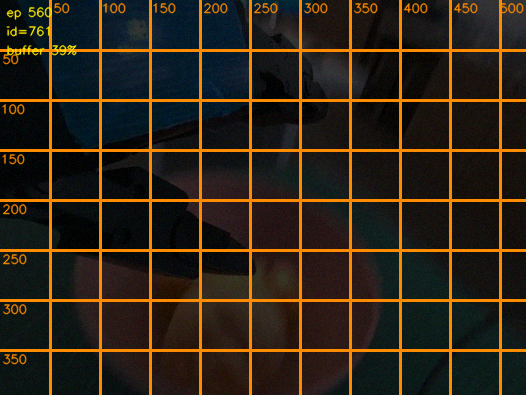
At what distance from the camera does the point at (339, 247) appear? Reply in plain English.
The depth is 24.2cm.
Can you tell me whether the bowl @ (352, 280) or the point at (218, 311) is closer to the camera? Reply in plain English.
The point at (218, 311) is nearer the lens.
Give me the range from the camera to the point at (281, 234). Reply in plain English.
The point at (281, 234) sits about 28.1cm away.
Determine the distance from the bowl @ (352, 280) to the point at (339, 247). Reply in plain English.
About 3.0cm.
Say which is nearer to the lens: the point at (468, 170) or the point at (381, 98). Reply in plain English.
The point at (468, 170) is nearer.
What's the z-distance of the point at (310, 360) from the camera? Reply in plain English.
It's roughly 20.1cm from the lens.
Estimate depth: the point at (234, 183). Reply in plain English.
Close to 27.9cm.
